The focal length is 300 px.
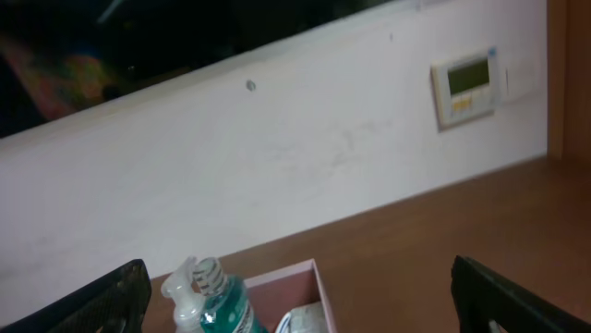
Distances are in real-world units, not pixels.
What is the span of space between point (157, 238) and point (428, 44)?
691 mm

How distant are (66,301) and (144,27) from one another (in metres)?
0.611

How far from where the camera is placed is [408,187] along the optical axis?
664 millimetres

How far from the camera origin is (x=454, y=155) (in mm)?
646

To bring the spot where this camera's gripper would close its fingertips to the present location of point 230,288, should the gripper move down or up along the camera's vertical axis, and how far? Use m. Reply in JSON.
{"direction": "down", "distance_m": 0.110}

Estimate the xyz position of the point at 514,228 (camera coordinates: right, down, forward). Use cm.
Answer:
(36.1, 10.3, 48.2)

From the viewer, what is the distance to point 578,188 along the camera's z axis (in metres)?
0.523

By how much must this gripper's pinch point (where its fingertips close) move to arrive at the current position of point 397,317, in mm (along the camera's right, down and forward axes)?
(142, 172, 309)

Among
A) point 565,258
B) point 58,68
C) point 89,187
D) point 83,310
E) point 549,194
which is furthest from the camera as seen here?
point 89,187

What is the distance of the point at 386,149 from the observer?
63.2 centimetres

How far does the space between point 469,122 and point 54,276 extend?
0.983 m

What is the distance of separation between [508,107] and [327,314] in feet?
1.878

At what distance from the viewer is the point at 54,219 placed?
637mm

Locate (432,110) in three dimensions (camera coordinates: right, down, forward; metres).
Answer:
(0.285, -0.112, 0.608)

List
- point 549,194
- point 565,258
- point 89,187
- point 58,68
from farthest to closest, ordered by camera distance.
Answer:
1. point 89,187
2. point 58,68
3. point 549,194
4. point 565,258

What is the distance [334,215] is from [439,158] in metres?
0.258

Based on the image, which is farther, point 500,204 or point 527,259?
point 500,204

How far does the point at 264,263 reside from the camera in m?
0.609

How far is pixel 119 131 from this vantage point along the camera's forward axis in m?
0.585

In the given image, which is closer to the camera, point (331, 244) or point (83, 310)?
point (83, 310)

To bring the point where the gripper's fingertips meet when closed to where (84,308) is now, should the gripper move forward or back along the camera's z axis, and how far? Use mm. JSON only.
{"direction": "back", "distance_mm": 28}

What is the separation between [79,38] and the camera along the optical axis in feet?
1.816

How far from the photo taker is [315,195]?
25.91 inches

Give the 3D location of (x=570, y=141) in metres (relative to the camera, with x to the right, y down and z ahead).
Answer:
(0.565, -0.050, 0.604)

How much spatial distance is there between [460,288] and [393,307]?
0.379 metres

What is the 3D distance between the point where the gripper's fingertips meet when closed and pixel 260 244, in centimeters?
60.7
